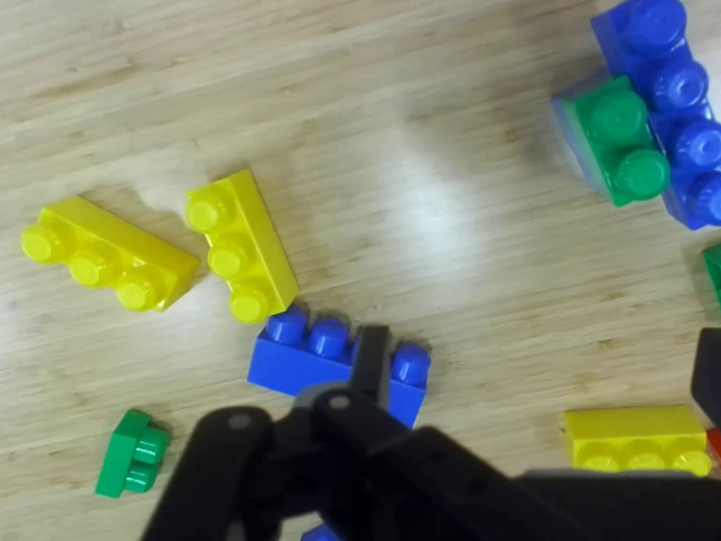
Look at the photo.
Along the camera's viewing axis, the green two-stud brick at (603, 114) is 28 cm out.
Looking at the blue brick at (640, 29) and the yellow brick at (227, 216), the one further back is the yellow brick.
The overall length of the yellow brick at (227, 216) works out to 9 cm.
